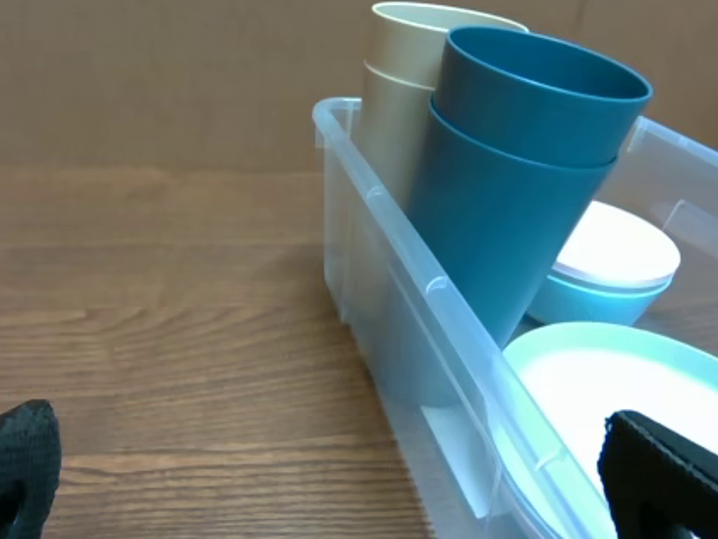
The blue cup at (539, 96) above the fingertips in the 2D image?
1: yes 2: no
1: yes
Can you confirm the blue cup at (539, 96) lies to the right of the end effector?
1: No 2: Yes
2: Yes
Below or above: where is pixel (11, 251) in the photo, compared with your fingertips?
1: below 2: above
2: above
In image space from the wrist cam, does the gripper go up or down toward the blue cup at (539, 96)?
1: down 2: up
2: up
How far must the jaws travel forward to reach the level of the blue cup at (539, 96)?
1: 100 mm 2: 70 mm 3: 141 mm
3: 141 mm
